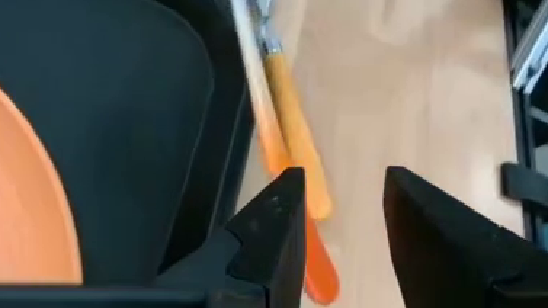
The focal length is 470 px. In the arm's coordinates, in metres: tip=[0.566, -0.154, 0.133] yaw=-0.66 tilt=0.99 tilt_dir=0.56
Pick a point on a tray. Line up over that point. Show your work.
Tray: pixel (73, 7)
Spot straight below the gripper: (190, 288)
Gap right in the image ~ -0.077 m
Gap up in the image ~ 0.124 m
Image right, in the arm's axes = (cos(yaw), sin(yaw)) = (cos(-0.66), sin(-0.66)) = (0.790, -0.613)
Image up, in the arm's axes = (-sin(yaw), cos(yaw)) = (0.613, 0.790)
Move = gap right * image right + gap up * image up = -0.077 * (0.790, -0.613) + 0.124 * (0.613, 0.790) = (0.015, 0.145) m
Target = tip + move = (0.566, -0.154) + (0.015, 0.145) = (0.581, -0.009) m
Distance to move = sqrt(0.015**2 + 0.145**2) = 0.146 m
Lined up before the move (within 0.02 m)? 0.146 >= 0.02, so no
